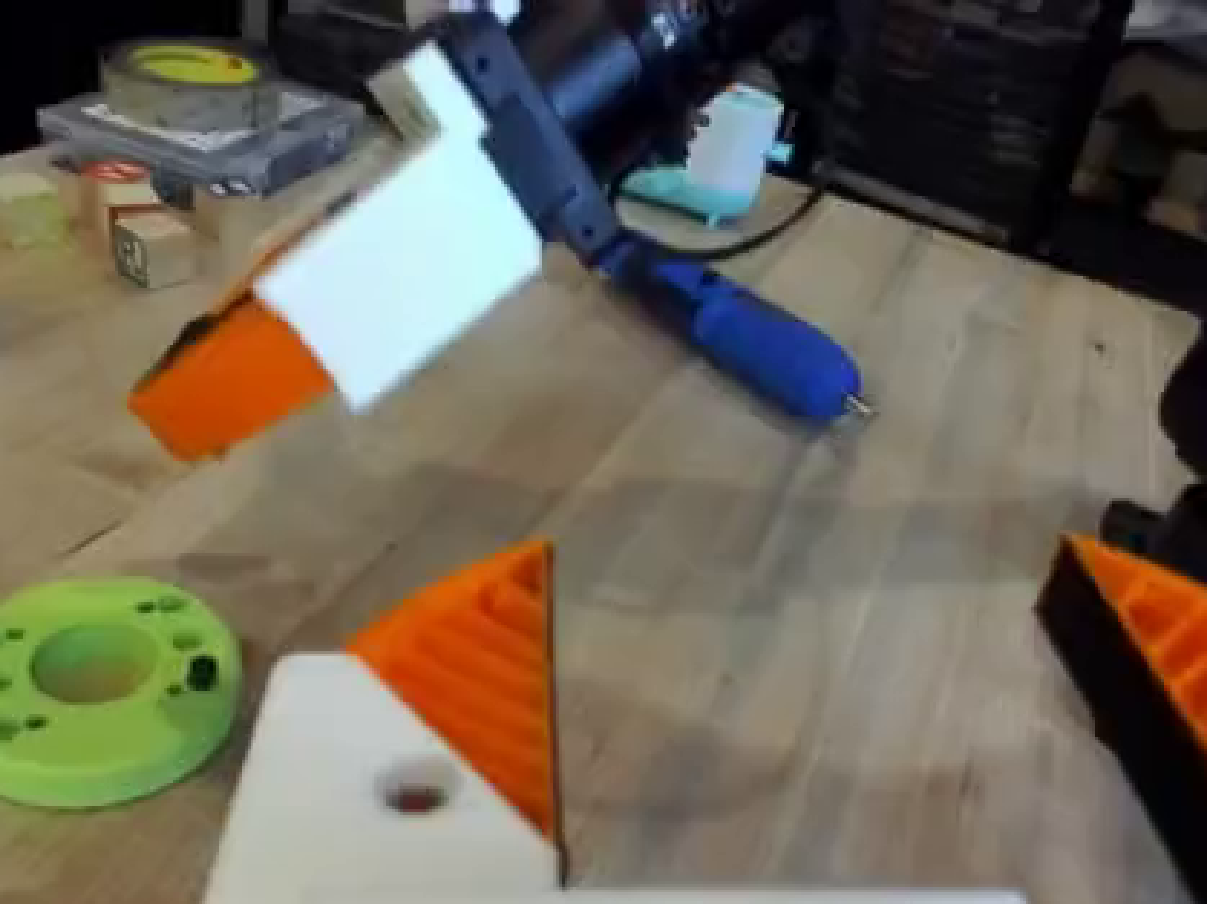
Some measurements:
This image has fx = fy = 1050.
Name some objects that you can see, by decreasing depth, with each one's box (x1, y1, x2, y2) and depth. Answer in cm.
1. teal and white device: [622, 83, 789, 225]; 76.8 cm
2. clear plastic case: [37, 83, 366, 196]; 72.6 cm
3. tape roll: [101, 40, 274, 132]; 65.6 cm
4. wooden letter block: [112, 213, 196, 288]; 55.5 cm

